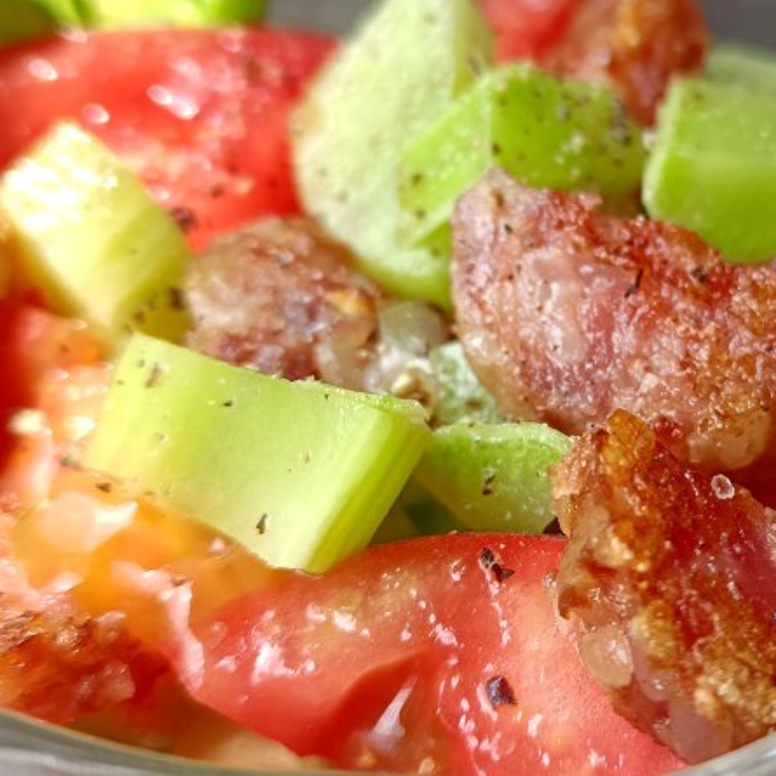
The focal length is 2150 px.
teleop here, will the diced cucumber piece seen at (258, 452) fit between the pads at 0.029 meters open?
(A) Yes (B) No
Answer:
A
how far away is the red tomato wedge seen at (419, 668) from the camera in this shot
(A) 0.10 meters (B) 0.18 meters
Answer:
B
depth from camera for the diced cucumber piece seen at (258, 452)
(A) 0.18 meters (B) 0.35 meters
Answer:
A
